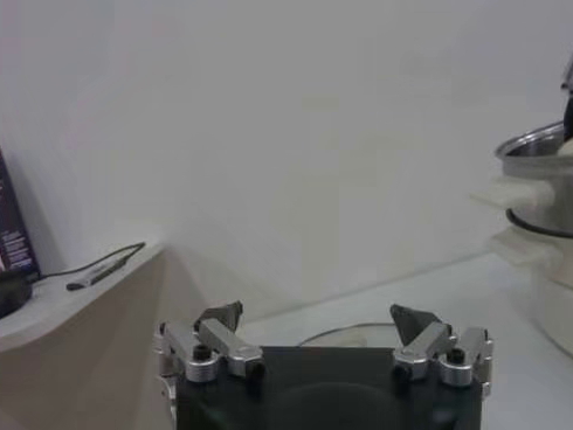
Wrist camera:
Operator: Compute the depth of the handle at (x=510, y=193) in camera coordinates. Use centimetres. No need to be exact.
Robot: 36
